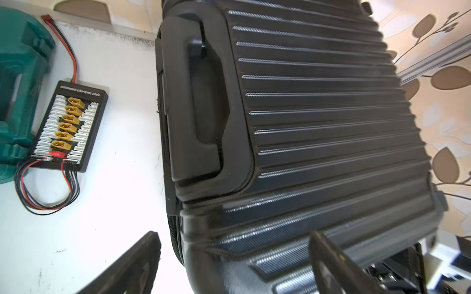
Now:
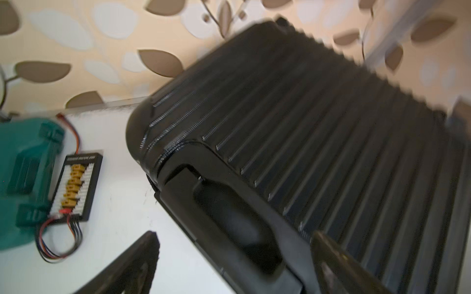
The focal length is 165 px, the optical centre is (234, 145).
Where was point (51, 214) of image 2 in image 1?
[36, 153]
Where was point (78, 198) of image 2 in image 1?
[75, 142]
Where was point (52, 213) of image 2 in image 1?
[38, 153]
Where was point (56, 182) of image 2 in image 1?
[43, 113]
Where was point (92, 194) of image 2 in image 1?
[93, 141]
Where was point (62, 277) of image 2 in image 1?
[48, 231]
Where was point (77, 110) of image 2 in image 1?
[72, 20]
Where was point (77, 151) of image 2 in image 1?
[74, 80]
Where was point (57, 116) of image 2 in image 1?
[44, 19]
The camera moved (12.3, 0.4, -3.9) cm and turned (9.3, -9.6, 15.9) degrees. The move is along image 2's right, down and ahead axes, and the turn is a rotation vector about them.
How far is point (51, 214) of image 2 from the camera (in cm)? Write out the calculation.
Same point in image 1: (36, 153)
Lens distortion: small, but non-square pixels can throw off triangulation
Estimated depth ≈ 31.7 cm
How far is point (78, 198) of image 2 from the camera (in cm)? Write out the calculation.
Same point in image 1: (75, 142)
Lens distortion: small
With the camera's turn undone = (75, 142) rotated by (-9.3, 9.6, -15.9) degrees = (125, 203)
Shift in x = 125 - 78 = 47 px
Pixels from centre = 125 - 234 = -109 px
Depth = (focal length · move right - pixels from centre · move ahead) / shift = (165 · 12.3 - (-109) · (-3.9)) / 47 = (2029.5 - 425.1) / 47 = 1604.4 / 47 = 34.1 cm
